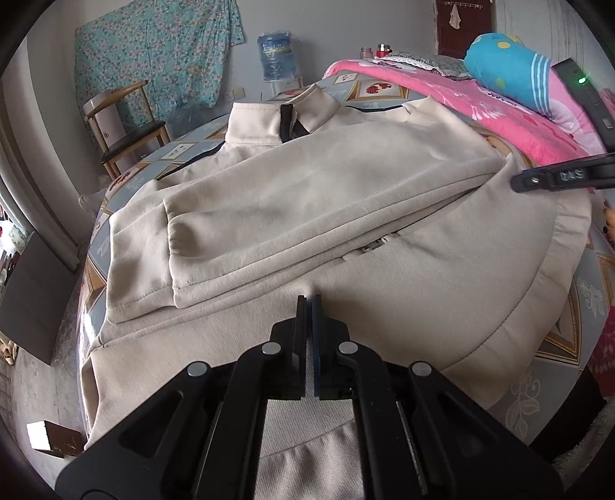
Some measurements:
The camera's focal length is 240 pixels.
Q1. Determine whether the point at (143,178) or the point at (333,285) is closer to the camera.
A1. The point at (333,285)

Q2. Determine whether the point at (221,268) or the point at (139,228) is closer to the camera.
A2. The point at (221,268)

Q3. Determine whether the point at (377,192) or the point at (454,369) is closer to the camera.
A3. The point at (454,369)

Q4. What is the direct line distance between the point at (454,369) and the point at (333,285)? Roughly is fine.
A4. 8 cm

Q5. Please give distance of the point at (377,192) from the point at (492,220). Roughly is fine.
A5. 10 cm

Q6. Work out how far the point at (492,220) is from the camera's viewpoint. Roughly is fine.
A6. 15 cm

